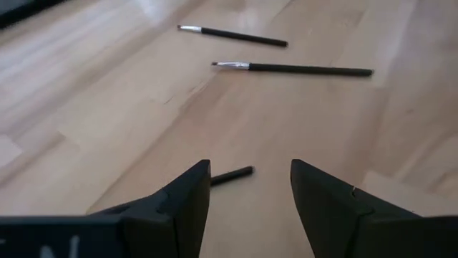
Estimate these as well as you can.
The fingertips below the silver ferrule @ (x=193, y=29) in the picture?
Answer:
yes
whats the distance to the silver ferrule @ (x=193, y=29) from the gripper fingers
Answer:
0.228m
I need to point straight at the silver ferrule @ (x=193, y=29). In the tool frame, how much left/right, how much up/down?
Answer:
0.056m to the left; 0.076m up
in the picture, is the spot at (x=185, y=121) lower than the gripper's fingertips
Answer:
no
